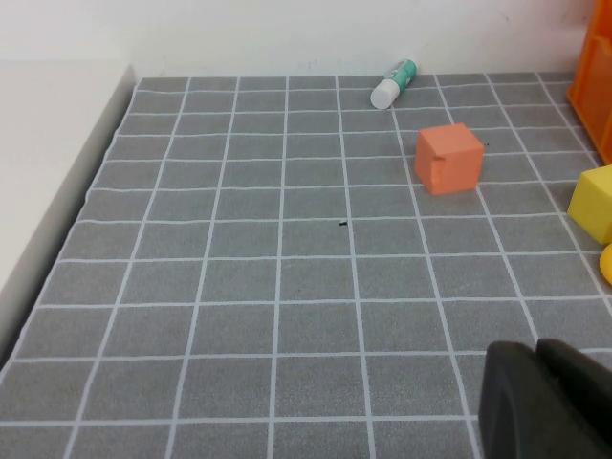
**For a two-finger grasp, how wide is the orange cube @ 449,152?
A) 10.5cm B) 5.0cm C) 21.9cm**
B

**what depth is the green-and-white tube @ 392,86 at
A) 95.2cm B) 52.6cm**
B

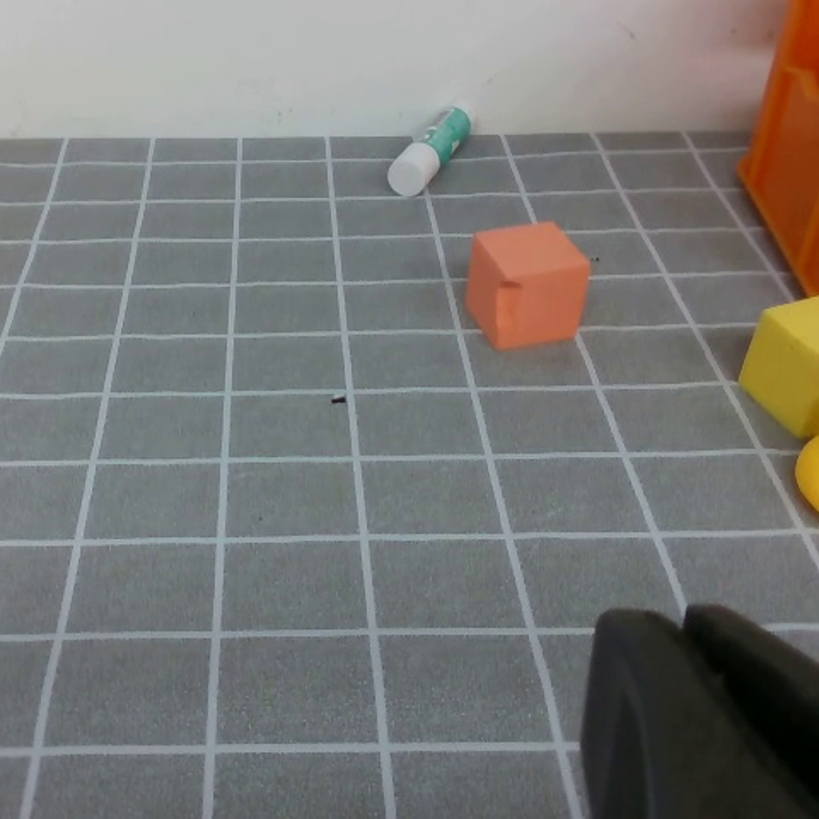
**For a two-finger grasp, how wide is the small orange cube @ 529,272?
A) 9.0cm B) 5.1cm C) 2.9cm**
B

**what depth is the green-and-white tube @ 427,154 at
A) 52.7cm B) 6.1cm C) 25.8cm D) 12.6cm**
A

